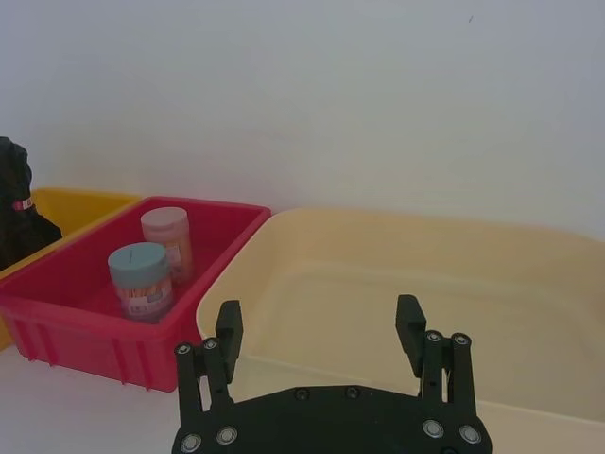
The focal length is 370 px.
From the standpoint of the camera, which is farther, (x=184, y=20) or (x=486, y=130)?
(x=184, y=20)

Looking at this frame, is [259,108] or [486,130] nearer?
[486,130]

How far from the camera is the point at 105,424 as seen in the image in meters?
0.285

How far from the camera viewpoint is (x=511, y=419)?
0.195m

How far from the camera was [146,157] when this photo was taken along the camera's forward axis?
1.651 feet

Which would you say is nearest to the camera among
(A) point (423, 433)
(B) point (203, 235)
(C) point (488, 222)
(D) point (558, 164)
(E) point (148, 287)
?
(A) point (423, 433)

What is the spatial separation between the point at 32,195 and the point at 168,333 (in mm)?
405

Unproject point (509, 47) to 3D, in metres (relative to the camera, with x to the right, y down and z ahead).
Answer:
(0.187, -0.163, 0.335)

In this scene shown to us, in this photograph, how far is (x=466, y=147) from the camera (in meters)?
0.388

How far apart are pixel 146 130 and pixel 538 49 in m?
0.448

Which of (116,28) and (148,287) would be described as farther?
(116,28)

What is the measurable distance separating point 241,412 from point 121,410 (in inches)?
9.67

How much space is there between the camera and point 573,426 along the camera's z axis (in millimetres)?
185

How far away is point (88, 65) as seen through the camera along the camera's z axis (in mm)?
469

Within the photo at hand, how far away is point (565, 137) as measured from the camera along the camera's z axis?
0.354 m

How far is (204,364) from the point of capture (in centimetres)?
14.1

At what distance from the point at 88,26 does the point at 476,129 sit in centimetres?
46.7

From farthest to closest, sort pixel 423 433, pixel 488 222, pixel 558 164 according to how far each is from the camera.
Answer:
pixel 488 222 > pixel 558 164 > pixel 423 433

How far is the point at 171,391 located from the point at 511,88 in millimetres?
411

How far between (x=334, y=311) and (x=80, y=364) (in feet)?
0.787

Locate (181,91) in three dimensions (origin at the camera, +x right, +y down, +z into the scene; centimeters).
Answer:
(-15.0, -16.6, 45.2)

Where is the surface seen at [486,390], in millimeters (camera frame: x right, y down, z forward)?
(150, 135, 304)

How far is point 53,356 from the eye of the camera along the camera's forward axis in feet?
1.050
